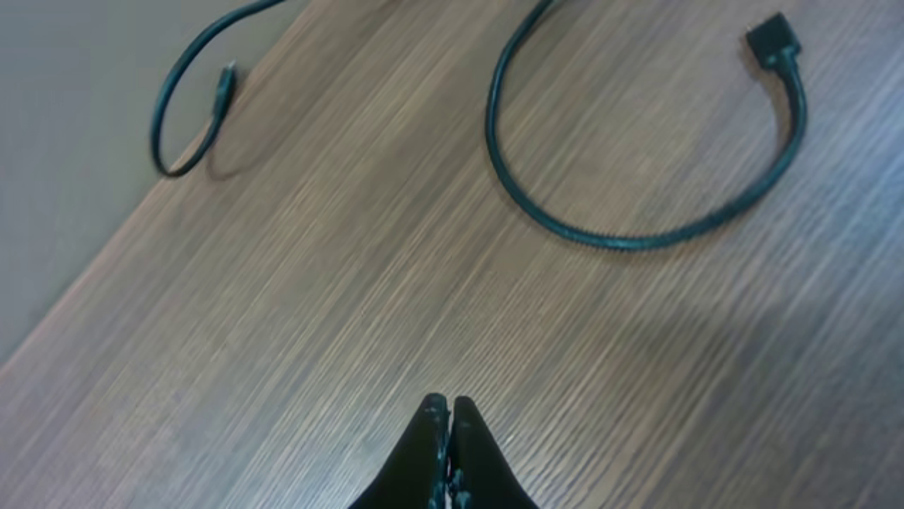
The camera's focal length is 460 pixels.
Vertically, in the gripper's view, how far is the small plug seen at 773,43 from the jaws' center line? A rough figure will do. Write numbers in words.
up by seven centimetres
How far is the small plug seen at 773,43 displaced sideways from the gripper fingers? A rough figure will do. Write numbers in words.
right by fourteen centimetres
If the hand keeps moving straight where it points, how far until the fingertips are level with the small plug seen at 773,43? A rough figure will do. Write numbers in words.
fifteen centimetres
